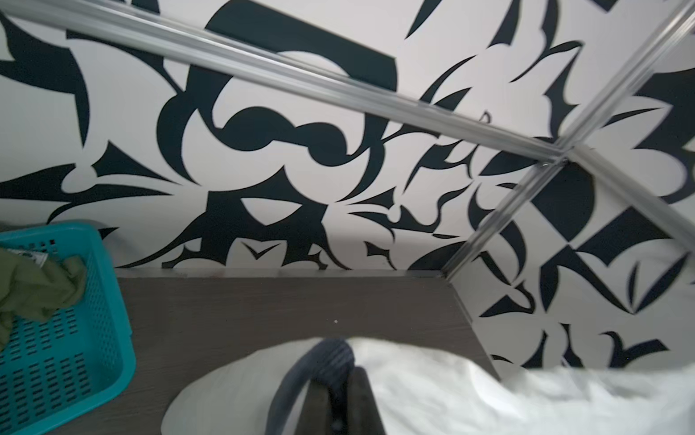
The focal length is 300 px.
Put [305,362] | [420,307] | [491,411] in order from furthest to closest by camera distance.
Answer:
[420,307], [491,411], [305,362]

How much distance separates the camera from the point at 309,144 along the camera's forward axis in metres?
0.510

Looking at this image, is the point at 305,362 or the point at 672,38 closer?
the point at 305,362

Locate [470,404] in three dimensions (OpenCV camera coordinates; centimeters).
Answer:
(6.5, 9.3, 16.3)

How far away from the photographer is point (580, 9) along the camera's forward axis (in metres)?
0.501

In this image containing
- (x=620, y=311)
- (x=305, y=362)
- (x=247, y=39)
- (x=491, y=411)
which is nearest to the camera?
(x=305, y=362)

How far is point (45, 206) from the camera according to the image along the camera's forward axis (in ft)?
1.400

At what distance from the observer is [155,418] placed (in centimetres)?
41.2

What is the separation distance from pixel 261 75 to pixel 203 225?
0.955 ft

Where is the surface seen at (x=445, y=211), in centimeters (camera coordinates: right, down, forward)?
(24.4, -1.5, 76.9)

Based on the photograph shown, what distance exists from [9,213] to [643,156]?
1.056 meters

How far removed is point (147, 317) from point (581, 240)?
0.866 m

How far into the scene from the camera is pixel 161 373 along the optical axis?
1.482 ft

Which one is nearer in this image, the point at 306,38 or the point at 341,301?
the point at 306,38

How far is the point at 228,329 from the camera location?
1.787 ft

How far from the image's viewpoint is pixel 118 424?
39.0 cm

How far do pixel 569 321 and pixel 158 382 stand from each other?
2.640 ft

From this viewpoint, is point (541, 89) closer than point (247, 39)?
No

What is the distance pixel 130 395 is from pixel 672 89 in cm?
99.1

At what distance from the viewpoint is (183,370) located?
18.40 inches

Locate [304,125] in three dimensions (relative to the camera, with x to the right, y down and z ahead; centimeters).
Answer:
(-7.2, -14.0, 48.3)

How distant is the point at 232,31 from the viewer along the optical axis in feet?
1.188

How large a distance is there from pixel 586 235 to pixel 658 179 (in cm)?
14.7
